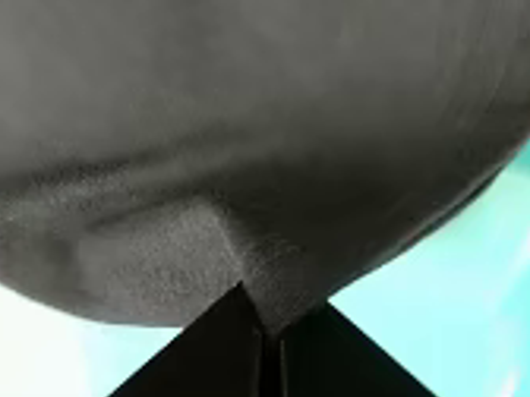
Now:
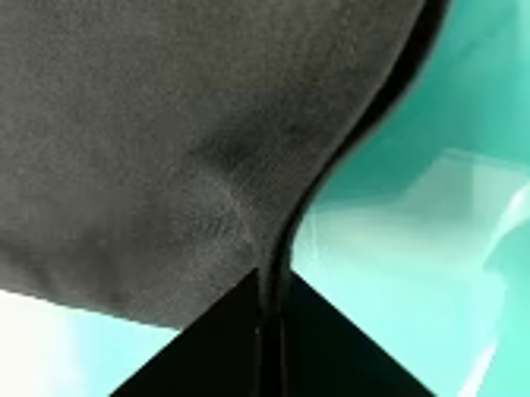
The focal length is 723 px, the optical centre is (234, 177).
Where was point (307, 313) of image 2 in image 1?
on the gripper
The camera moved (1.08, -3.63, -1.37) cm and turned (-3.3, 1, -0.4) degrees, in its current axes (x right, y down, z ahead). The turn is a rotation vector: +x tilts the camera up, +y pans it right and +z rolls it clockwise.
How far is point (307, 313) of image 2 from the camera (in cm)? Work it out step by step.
In image 1: it moves with the camera, so can't triangulate
Depth by eye ~ 13.6 cm
